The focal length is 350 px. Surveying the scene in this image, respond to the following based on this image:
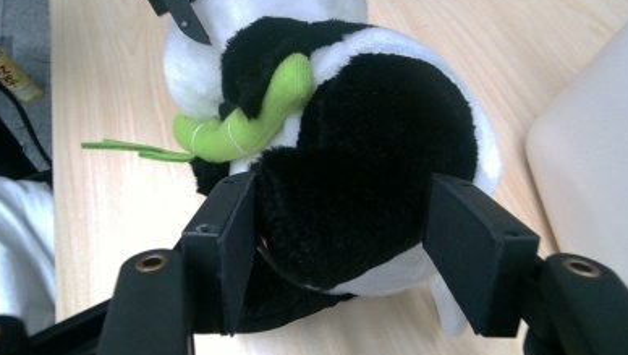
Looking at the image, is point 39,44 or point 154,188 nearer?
point 154,188

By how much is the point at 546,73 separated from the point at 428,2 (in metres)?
0.129

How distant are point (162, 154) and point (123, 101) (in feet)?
0.212

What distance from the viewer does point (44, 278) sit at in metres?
0.303

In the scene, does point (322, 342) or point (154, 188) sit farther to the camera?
point (154, 188)

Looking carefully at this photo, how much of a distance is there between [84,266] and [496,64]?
1.180 feet

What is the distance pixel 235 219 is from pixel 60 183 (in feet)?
0.781

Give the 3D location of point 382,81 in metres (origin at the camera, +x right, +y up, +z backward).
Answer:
(0.024, 0.034, -0.124)

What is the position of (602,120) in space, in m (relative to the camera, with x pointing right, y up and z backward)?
(0.157, 0.031, -0.192)

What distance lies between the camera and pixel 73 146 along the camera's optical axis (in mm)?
261

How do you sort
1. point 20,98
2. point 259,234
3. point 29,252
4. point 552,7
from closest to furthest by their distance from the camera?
point 259,234, point 29,252, point 552,7, point 20,98

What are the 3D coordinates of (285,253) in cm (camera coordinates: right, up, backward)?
(-0.9, -2.5, -11.5)

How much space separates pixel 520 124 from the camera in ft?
0.935

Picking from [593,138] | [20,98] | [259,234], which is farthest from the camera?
[20,98]

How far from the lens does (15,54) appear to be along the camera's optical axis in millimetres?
1152

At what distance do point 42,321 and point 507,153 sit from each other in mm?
397

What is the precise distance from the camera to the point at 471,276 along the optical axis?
0.254 feet

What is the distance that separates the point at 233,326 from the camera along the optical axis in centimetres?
7.5

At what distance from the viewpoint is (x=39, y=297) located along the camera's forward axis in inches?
11.52

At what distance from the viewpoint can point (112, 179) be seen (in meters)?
0.251

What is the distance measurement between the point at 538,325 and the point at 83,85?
0.339 m

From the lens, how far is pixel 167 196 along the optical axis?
246mm

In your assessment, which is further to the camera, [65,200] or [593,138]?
[65,200]
